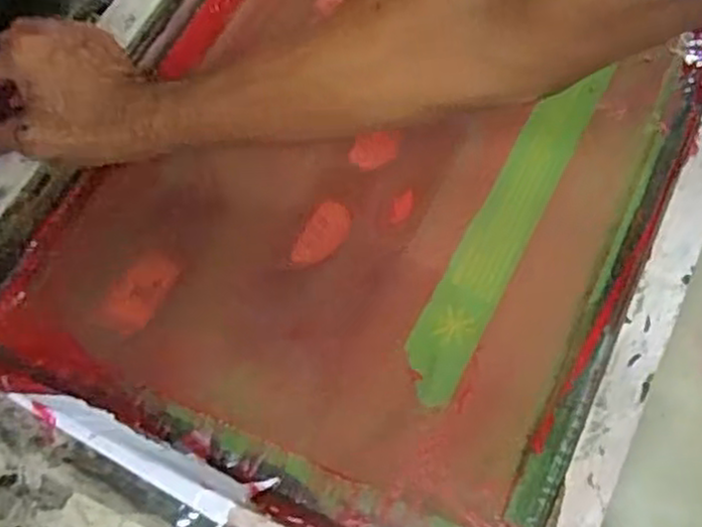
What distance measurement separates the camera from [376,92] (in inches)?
16.05

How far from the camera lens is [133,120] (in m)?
0.484

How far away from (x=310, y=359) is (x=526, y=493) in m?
0.165

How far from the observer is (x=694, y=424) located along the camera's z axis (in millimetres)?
489

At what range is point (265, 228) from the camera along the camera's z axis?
1.765ft

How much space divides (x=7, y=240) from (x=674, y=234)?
1.424ft

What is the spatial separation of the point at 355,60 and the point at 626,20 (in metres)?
0.158

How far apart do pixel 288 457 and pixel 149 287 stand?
0.150 meters

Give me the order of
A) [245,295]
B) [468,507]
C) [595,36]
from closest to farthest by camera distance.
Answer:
[595,36], [468,507], [245,295]

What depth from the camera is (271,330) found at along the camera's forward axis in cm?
51.1

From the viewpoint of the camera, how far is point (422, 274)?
51.2 centimetres

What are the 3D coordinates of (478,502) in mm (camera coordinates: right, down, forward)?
(82, 151, 460)

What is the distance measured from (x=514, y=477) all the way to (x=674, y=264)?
0.173 metres

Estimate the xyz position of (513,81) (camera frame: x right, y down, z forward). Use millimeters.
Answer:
(84, -95, 366)

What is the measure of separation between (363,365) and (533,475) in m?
0.133

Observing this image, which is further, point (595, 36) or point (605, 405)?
point (605, 405)

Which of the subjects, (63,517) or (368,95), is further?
(63,517)

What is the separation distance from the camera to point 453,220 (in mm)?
521

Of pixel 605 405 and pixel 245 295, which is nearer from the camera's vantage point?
pixel 605 405

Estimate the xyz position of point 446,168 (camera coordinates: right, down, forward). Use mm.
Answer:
(71, -70, 528)

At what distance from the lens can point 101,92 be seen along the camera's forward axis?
0.476 metres

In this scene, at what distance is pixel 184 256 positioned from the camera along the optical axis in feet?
1.757

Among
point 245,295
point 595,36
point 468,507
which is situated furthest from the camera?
point 245,295
